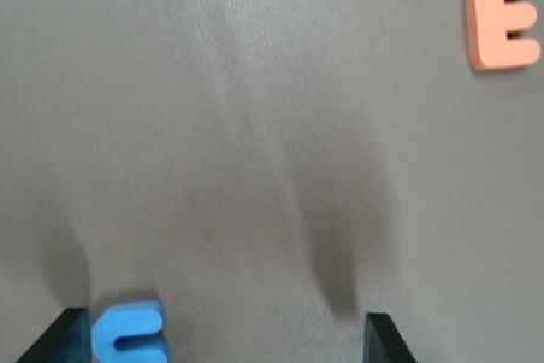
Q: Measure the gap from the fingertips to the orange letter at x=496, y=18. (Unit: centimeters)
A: 14 centimeters in a straight line.
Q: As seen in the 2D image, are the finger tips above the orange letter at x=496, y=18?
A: No.
